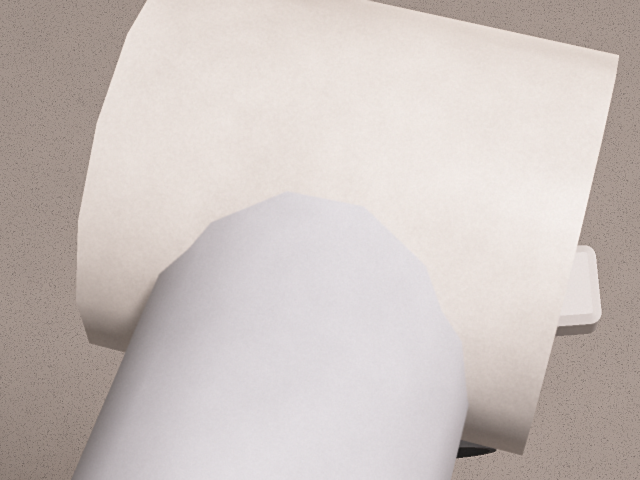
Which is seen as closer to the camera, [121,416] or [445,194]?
[121,416]

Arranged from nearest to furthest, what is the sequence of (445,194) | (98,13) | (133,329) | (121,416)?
(121,416) < (445,194) < (133,329) < (98,13)

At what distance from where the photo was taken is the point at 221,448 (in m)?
0.309

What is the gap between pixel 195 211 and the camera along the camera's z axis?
0.360 m

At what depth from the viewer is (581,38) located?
1.815 metres

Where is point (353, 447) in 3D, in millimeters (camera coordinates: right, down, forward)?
(7, 44, 317)

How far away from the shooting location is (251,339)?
1.074ft

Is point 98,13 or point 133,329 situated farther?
point 98,13

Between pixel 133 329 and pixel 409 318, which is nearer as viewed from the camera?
pixel 409 318

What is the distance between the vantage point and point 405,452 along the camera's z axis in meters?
0.328

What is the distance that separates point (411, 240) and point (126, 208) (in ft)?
0.230

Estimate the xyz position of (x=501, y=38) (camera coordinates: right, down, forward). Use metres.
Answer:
(0.047, -0.052, 0.385)

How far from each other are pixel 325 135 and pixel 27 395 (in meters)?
1.415

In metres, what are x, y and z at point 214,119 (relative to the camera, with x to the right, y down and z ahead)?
(-0.025, -0.029, 0.360)

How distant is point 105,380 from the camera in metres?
1.715

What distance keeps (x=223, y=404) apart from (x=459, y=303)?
0.220 feet

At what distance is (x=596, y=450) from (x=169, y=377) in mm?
1385

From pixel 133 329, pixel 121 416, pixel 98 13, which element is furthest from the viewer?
pixel 98 13

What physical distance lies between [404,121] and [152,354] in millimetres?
82

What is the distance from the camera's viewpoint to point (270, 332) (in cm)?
32.9

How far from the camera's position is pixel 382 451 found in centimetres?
32.1

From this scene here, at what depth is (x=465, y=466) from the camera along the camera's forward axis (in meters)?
1.658

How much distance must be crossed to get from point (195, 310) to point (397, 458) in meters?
0.057
